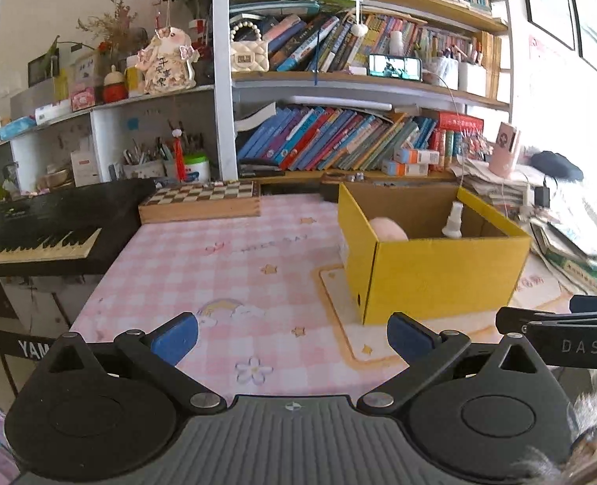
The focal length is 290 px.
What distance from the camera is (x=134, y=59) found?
1.959 feet

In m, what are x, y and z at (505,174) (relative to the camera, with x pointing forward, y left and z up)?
(0.706, -0.622, 0.205)

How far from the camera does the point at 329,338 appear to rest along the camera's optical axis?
33.2 cm

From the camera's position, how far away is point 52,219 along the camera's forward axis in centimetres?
56.9

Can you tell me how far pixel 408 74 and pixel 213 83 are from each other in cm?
54.5

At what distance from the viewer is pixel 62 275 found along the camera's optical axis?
18.63 inches

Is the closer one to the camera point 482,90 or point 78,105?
point 78,105

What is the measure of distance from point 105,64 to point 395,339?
1110 mm

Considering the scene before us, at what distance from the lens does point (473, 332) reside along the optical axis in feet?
1.062

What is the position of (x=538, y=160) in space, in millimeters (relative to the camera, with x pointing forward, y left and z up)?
(1088, -1229, 423)

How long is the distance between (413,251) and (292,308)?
173mm

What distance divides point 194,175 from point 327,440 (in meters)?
0.838

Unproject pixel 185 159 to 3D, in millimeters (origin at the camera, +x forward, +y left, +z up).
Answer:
(783, 324, 240)

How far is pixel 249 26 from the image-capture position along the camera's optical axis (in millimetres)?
608

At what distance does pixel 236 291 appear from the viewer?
16.23 inches

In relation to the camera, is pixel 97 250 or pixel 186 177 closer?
pixel 97 250

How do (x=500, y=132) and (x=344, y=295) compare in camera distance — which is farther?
(x=500, y=132)

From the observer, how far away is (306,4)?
1.870 feet

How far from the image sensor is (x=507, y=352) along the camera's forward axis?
0.232 feet

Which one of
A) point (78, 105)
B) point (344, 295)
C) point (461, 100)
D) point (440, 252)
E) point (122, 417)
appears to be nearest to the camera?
point (122, 417)

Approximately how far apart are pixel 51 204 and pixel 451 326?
3.222 feet

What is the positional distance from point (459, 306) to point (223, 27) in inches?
30.10

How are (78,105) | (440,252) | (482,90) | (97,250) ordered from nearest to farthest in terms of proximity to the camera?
1. (440,252)
2. (97,250)
3. (78,105)
4. (482,90)
